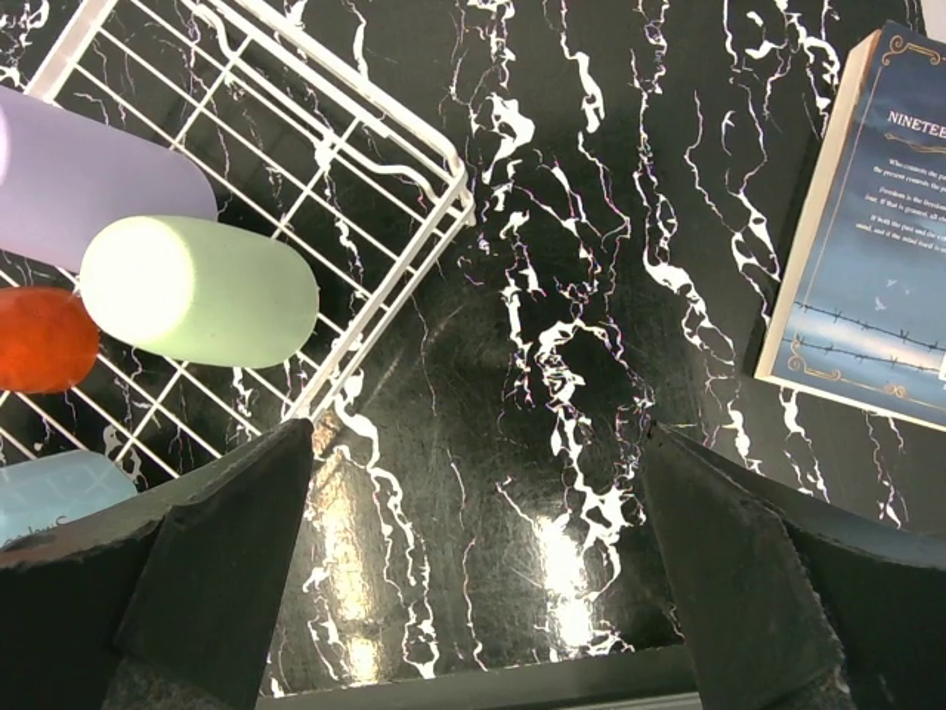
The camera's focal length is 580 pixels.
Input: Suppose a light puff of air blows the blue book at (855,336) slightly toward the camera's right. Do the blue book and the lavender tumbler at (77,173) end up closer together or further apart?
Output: further apart
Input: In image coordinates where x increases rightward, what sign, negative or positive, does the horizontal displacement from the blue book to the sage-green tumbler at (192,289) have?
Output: negative
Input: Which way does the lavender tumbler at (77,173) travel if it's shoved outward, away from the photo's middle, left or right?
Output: left
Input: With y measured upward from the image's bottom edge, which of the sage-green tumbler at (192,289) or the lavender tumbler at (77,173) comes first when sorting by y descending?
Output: the lavender tumbler
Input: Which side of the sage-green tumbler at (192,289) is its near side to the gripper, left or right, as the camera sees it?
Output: right
